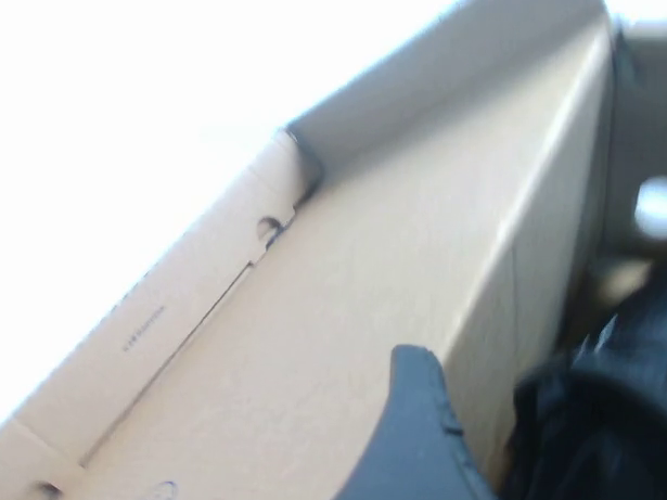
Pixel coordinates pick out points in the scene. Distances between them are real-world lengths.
<question>how far between pixel (x=593, y=48) and pixel (x=402, y=66)
Use a full sentence.</question>
<answer>The distance separating pixel (x=593, y=48) and pixel (x=402, y=66) is roughly 4.4 inches.</answer>
<question>By what amount is pixel (x=402, y=66) deeper than pixel (x=610, y=61)? Use a full sentence.</question>
<answer>The extra depth of pixel (x=402, y=66) over pixel (x=610, y=61) is 2.8 inches.</answer>
<question>Is pixel (x=397, y=447) farther from the camera than pixel (x=45, y=484)? Yes or no?</question>
<answer>no</answer>
<question>Is pixel (x=593, y=48) nearer than 7 inches to the camera or not? Yes or no?</question>
<answer>no</answer>
